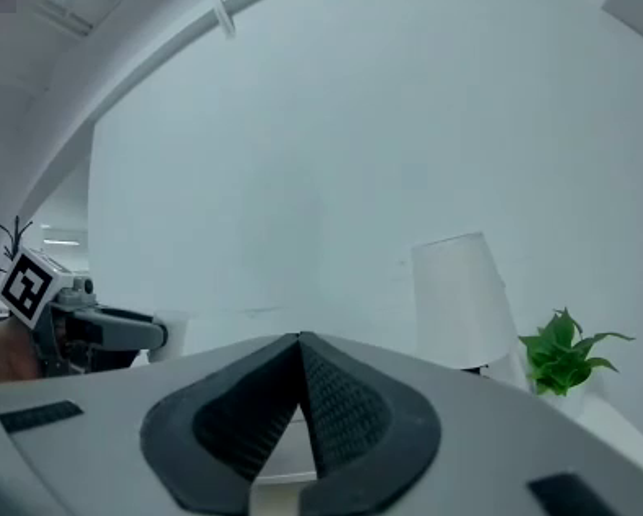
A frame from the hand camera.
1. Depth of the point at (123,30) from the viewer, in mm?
838 mm
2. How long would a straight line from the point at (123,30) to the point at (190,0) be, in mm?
716 mm
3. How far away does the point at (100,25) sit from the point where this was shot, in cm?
99.0 cm
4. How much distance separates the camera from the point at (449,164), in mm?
486 mm
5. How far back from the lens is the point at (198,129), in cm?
69.1 cm
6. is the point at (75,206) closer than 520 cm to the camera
Yes
